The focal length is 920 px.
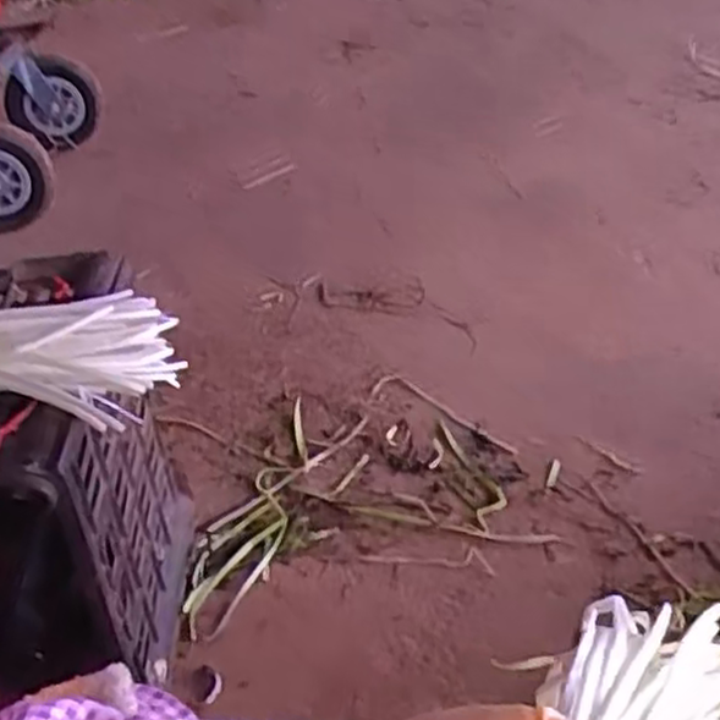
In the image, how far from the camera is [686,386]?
110.3 cm

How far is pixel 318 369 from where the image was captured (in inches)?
46.72

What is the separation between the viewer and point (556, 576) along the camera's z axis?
0.90 meters

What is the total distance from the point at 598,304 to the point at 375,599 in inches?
21.31

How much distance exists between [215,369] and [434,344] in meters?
0.29

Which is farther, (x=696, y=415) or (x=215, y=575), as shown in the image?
(x=696, y=415)

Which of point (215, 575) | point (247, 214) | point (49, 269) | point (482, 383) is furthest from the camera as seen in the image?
point (247, 214)

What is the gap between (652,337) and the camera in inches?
46.20

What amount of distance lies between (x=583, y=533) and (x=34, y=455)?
0.57 metres

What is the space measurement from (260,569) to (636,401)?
0.49 metres

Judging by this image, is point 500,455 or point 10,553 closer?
point 10,553

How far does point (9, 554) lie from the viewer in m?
0.82

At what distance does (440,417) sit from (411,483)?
0.393ft

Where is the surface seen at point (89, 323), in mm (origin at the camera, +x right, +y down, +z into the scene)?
(-199, -27, 668)

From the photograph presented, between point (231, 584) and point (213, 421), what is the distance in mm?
259

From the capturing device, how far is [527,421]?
3.523 ft

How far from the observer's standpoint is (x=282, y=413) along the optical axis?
1126 mm

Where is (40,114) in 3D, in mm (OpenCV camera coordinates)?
(-630, -485, 1794)

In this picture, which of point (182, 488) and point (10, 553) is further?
point (182, 488)

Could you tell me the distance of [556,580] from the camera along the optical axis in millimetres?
896

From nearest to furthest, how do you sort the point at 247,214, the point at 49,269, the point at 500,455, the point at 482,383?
the point at 49,269 < the point at 500,455 < the point at 482,383 < the point at 247,214

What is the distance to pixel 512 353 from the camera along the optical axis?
1.19 meters

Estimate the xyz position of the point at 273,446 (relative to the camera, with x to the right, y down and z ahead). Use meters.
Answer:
(-0.101, 0.101, 1.068)
